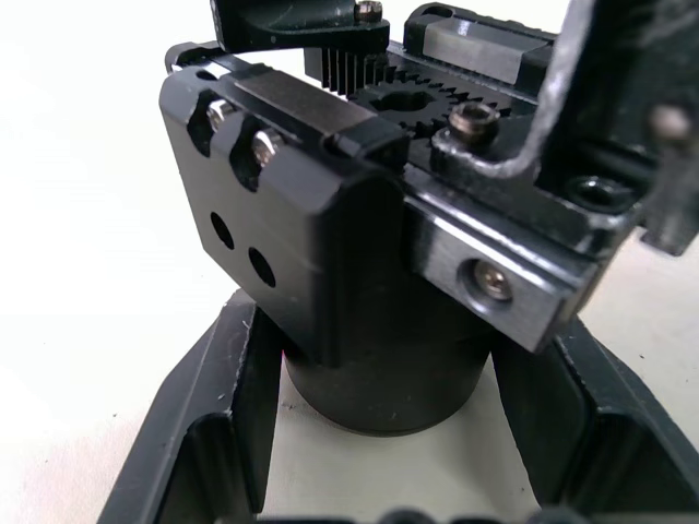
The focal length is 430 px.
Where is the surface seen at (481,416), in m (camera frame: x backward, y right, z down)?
(-0.090, 0.028, 0.033)

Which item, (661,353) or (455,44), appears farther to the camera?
(661,353)

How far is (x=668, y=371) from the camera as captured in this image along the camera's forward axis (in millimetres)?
96

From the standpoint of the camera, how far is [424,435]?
0.291ft

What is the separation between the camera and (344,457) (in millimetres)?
87

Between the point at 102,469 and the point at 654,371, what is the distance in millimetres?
120

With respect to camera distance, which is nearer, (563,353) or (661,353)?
(563,353)

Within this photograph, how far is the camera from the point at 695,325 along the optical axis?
10.4cm

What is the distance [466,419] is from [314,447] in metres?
0.033

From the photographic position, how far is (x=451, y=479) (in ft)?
0.274

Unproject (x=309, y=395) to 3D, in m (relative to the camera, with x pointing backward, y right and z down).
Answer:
(-0.086, -0.008, 0.027)

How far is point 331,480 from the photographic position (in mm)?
85

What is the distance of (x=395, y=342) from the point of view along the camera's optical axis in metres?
0.063

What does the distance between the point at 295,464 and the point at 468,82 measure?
78 mm

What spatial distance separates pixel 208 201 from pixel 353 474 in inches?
2.38

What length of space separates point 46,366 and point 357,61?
97 mm

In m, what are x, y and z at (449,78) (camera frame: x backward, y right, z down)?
(-0.067, 0.015, -0.029)

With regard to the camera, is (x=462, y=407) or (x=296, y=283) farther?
(x=462, y=407)

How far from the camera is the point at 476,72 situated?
6.8 cm

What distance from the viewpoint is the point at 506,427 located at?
3.51 inches
